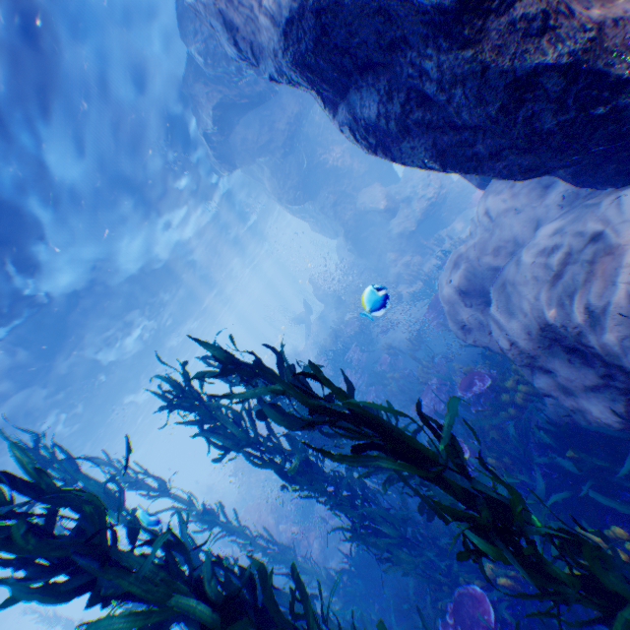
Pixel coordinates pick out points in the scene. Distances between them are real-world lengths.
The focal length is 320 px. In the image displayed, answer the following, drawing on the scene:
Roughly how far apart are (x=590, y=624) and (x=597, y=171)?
4672 mm

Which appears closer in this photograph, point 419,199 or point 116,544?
point 116,544

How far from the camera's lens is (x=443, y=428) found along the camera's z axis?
2.67 m

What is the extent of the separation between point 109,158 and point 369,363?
42.1 feet

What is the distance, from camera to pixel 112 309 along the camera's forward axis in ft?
50.3

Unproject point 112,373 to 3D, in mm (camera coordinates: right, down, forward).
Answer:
(-12914, 3739, 20109)

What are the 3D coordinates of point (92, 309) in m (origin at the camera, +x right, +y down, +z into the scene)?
(-9.67, -0.23, 13.66)

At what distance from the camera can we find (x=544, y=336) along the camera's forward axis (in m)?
4.17

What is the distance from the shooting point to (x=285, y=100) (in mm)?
14211

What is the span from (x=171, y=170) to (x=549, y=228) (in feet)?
44.7

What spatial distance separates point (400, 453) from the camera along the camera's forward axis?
2.65 m

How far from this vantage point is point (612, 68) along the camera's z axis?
2576 mm

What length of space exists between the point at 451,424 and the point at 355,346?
13476mm

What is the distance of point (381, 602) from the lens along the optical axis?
295 inches

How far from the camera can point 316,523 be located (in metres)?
13.3

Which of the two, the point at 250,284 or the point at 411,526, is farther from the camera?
the point at 250,284

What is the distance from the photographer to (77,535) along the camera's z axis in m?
2.67

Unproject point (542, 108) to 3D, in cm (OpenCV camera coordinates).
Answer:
(198, -179, 274)

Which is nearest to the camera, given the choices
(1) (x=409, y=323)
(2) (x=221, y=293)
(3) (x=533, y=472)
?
(3) (x=533, y=472)

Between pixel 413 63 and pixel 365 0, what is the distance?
69 cm

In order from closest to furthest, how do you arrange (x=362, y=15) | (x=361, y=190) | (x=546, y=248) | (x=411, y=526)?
(x=362, y=15) < (x=546, y=248) < (x=411, y=526) < (x=361, y=190)

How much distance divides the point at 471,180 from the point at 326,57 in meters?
5.74

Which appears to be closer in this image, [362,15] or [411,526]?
[362,15]
